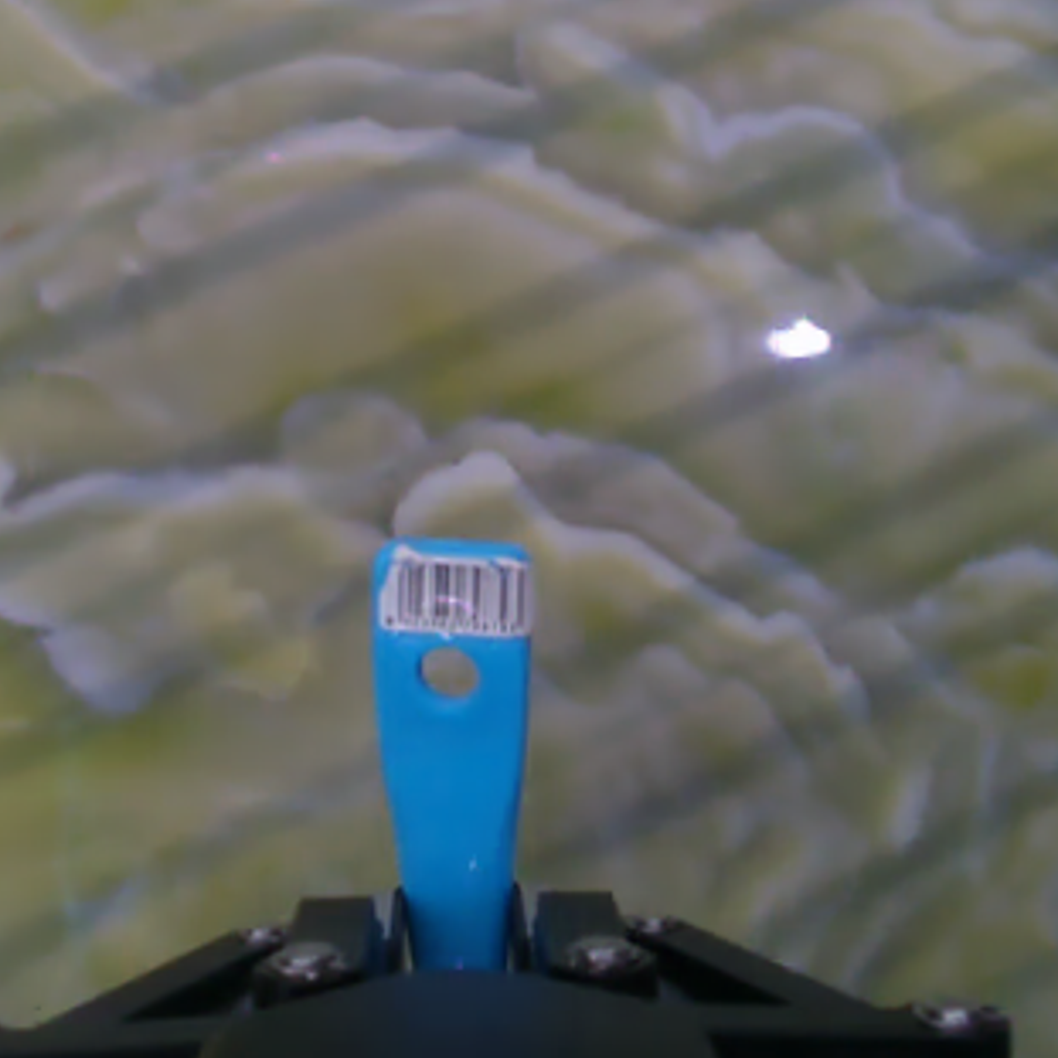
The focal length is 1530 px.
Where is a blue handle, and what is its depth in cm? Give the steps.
Position in the image: (450, 586)
Endpoints: (382, 755), (522, 755)
Size in pixels = 522 - 382 = 140 px
True size ~ 1.5 cm
Depth = focal length * true size / size in pixels = 1530 * 1.5 / 140 = 16.4 cm
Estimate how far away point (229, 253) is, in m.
0.35
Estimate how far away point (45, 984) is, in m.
0.34
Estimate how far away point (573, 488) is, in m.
0.36
